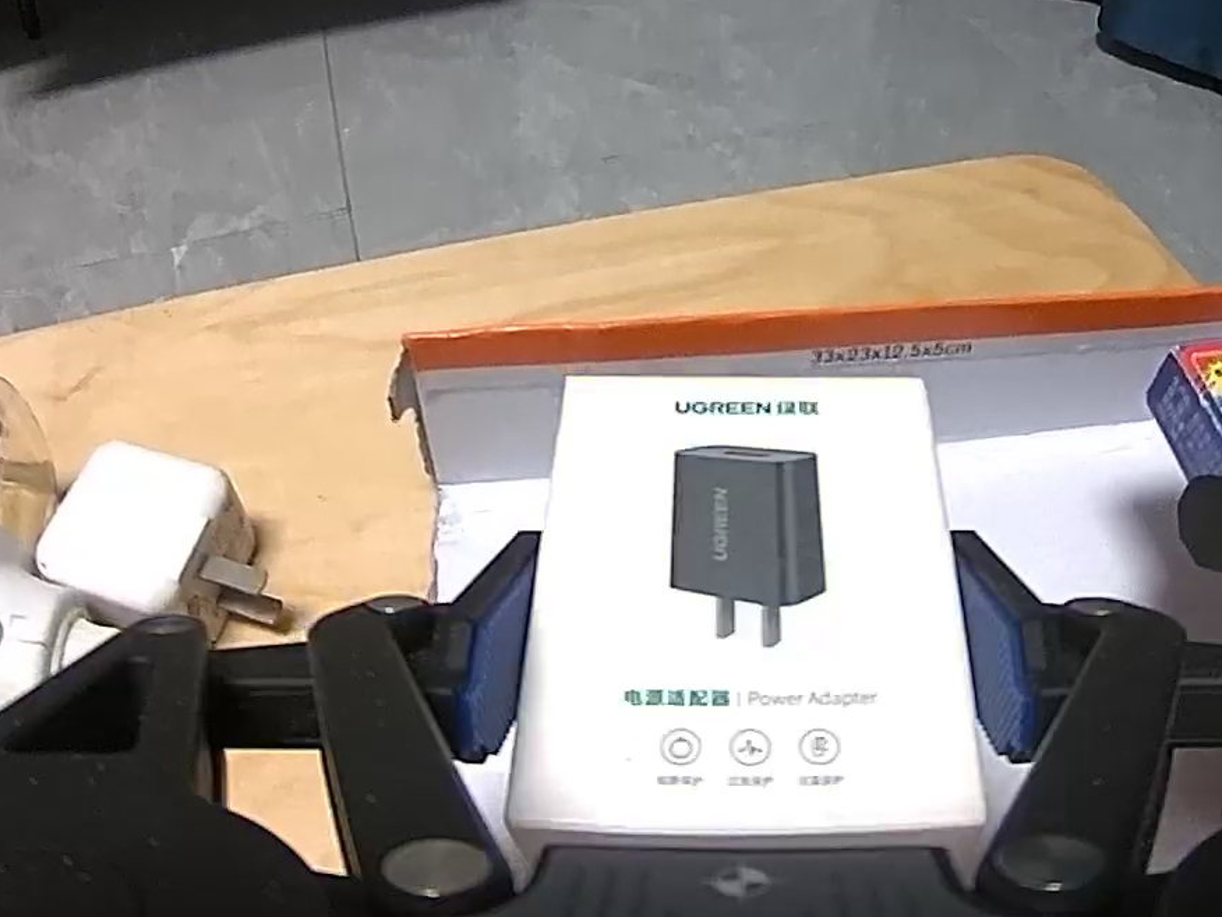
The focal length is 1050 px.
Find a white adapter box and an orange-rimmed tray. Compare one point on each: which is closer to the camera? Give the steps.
White adapter box: at (747, 596), depth ≈ 12.8 cm
Orange-rimmed tray: at (837, 331), depth ≈ 23.1 cm
Compare the depths: 12.8 < 23.1
Closer to the camera: white adapter box
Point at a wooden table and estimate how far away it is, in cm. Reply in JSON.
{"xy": [307, 345], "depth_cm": 27.1}
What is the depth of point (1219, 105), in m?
1.20
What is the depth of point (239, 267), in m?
0.83
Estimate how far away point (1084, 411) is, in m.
0.26
